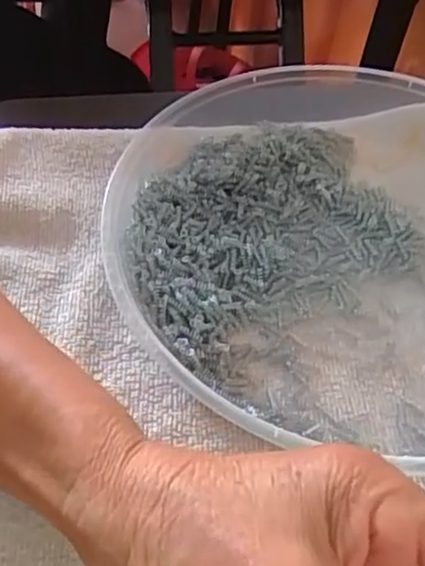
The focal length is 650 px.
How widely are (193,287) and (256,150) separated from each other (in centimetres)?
10.6

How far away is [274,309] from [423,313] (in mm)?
72

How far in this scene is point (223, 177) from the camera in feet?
1.138

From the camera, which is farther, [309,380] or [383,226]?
[383,226]

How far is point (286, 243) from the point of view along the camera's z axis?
1.100 feet

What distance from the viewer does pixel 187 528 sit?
0.573 feet

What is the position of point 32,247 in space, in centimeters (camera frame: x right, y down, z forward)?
(-9.3, -1.8, 32.8)

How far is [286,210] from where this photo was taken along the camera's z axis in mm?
348

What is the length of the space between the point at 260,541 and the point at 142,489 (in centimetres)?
3.7

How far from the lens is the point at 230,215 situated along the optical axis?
0.341m

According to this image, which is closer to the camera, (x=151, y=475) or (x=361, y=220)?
(x=151, y=475)

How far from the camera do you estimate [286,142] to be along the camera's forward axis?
375 millimetres

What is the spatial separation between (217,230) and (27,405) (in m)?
0.153

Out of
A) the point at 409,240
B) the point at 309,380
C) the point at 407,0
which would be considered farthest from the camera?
the point at 407,0

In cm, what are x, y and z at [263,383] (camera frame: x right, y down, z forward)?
(2.2, 4.4, 29.1)

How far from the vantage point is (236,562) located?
16.4 centimetres

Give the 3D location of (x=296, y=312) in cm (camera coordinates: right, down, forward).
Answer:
(4.0, 1.4, 31.3)

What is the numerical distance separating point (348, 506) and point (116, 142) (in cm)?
26.0

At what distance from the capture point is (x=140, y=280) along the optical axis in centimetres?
29.4

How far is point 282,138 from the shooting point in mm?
379

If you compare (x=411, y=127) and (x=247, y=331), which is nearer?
(x=247, y=331)

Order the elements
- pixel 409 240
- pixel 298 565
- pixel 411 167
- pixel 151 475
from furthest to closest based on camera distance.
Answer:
pixel 411 167 > pixel 409 240 > pixel 151 475 > pixel 298 565

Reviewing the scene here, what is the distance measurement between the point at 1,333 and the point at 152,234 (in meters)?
0.102
